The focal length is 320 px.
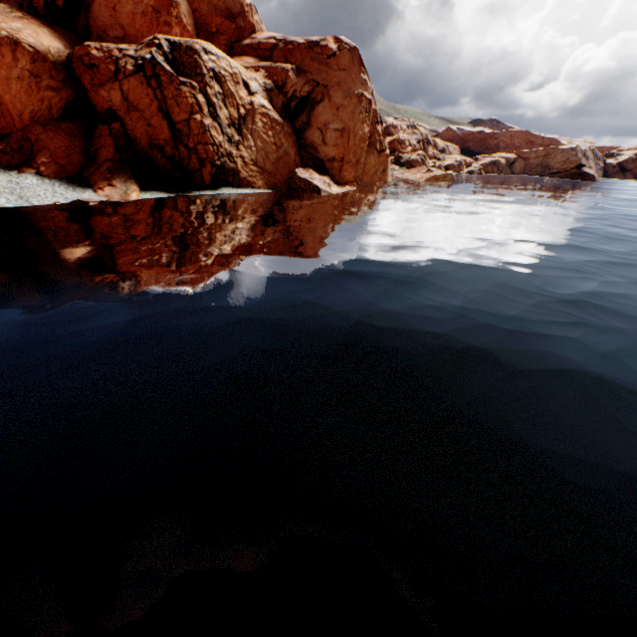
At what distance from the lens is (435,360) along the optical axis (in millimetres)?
10953

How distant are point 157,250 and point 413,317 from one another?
15798mm

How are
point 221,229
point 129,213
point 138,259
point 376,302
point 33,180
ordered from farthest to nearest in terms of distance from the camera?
point 33,180
point 129,213
point 221,229
point 138,259
point 376,302

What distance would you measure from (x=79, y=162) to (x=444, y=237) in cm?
3836

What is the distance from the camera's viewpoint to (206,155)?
126 feet

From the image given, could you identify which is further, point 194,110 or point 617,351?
point 194,110

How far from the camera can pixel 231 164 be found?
40.4m

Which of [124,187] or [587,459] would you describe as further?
[124,187]

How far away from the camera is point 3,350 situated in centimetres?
1031

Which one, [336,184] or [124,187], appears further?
[336,184]

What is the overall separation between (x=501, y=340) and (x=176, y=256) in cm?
1741

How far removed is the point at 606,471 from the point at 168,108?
4607 cm

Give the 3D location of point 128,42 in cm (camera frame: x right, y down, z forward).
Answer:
(-2342, -3412, 3934)

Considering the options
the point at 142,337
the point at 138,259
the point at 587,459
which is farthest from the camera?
the point at 138,259

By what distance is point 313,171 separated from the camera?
44844 millimetres

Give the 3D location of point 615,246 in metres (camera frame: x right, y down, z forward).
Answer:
(24.01, -5.83, 25.73)

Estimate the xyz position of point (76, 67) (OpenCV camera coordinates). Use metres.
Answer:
(-26.28, -27.25, 34.53)

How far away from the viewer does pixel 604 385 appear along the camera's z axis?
33.5 feet

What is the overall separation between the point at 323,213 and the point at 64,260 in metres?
21.5

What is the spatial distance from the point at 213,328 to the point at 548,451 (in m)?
11.0

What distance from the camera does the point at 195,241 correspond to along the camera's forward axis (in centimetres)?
2159

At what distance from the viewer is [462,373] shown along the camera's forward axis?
34.2ft

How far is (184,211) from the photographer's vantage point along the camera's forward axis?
96.5 ft
